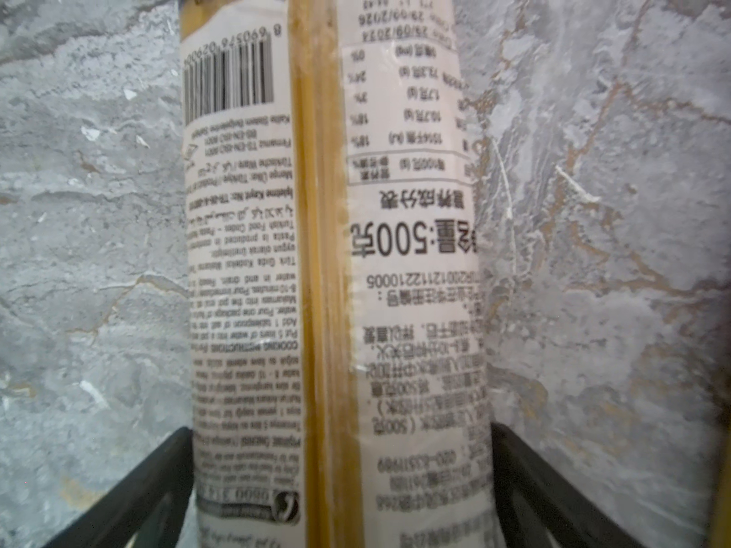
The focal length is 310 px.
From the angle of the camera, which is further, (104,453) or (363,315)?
(104,453)

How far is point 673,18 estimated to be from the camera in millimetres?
111

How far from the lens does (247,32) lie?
0.077 meters

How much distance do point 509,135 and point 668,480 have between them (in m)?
0.112

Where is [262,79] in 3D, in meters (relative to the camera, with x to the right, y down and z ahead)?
(-0.027, -0.047, 0.076)

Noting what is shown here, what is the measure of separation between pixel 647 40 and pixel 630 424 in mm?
118

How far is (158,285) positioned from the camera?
10.0 centimetres

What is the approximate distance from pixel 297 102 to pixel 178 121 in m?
0.058

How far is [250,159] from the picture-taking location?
7.5 centimetres

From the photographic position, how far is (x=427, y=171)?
7.6 centimetres

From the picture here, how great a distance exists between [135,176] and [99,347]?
0.188ft

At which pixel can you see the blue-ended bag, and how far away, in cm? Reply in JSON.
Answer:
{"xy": [331, 237], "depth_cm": 7.3}

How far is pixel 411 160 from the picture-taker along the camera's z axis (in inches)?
2.95

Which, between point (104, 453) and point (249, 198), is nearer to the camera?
point (249, 198)

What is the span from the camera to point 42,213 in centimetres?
10.0

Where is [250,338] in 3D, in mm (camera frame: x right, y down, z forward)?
(-28, 14, 72)

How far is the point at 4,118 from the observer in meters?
0.101
